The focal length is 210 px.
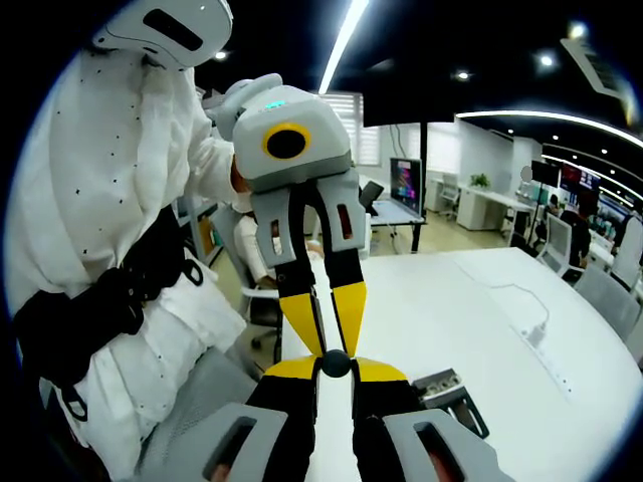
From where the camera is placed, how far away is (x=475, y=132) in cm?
375.6

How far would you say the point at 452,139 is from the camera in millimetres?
3883

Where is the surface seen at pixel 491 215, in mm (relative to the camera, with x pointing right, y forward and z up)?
(2987, 3107, 747)

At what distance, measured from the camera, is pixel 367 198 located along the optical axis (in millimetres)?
908

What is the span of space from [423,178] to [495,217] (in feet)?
12.055

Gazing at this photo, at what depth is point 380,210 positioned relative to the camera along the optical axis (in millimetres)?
938

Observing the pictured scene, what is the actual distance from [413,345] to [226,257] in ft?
7.961

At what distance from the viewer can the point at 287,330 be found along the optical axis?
0.438 meters

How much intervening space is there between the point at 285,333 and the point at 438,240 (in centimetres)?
293.0

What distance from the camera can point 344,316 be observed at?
11.9 cm

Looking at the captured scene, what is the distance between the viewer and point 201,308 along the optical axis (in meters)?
0.196

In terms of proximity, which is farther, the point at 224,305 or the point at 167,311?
the point at 224,305

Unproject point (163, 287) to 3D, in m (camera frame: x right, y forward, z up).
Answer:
(-0.162, 0.157, -0.031)

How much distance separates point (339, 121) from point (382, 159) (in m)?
4.723

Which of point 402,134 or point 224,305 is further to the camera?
point 402,134

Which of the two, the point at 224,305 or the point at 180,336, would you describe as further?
the point at 224,305

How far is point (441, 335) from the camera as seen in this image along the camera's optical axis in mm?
409
